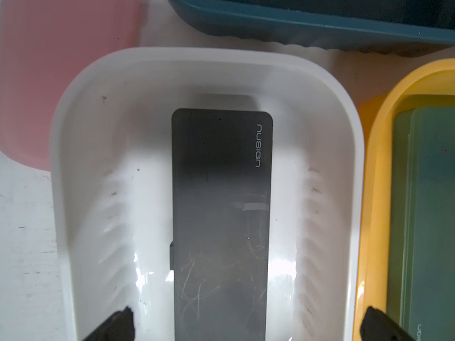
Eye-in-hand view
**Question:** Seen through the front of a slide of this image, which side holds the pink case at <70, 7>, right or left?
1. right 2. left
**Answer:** 2. left

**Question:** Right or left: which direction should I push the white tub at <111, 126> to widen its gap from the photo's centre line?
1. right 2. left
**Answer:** 2. left

